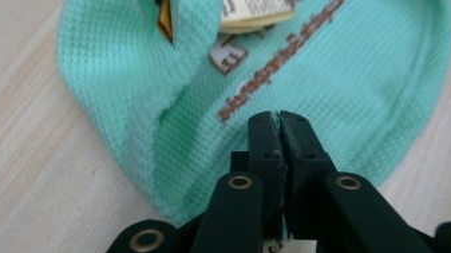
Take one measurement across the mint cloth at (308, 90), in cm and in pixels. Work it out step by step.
Actual size ≈ 15.2 cm
Endpoints: (71, 90), (439, 90)
Size in pixels = 439 - 71 = 368 px
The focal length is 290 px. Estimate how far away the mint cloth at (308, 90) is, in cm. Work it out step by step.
Depth = focal length * actual size / size in pixels = 290 * 15.2 / 368 = 12.0 cm
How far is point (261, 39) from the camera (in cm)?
13.2
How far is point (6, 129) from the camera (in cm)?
11.2
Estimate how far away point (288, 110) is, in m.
0.110
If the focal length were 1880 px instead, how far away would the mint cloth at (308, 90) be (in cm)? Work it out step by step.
Depth = focal length * actual size / size in pixels = 1880 * 15.2 / 368 = 77.7 cm
